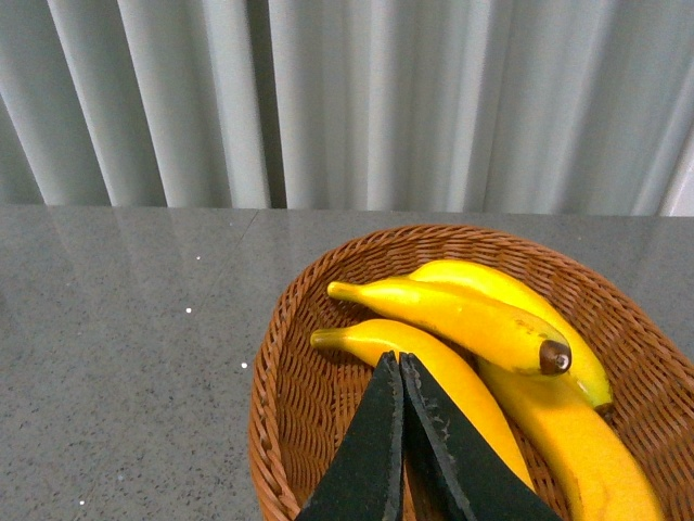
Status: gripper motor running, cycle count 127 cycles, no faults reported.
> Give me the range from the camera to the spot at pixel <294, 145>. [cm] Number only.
57.9
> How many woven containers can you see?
I can see one woven container.
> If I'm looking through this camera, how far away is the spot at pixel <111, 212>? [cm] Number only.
61.5
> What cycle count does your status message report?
My status message reports a cycle count of 127 cycles.
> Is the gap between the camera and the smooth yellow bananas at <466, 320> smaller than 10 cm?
No.
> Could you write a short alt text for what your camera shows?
Yellow fruit in a brown wicker basket on a speckled grey surface, with a robot gripper in the foreground.
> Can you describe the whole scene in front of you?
I see a brown woven basket holding yellow bananas on a grey speckled surface. Behind it hangs a pale grey curtain with vertical folds. My dark gripper fingers reach into the view from the bottom, in front of the basket.
